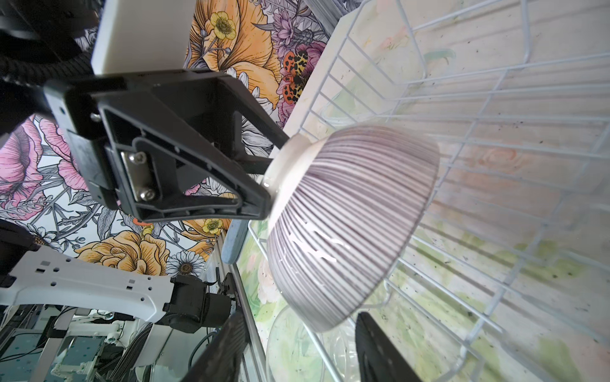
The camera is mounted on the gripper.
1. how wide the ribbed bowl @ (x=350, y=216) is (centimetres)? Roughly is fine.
I'd put it at 4 centimetres.
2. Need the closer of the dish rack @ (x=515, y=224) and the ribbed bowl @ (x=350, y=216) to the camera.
Pretty sure it's the ribbed bowl.
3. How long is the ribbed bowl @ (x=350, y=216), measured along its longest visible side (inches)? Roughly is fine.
Maybe 3 inches.
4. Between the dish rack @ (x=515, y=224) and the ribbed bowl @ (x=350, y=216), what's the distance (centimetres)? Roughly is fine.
About 20 centimetres, straight-line.
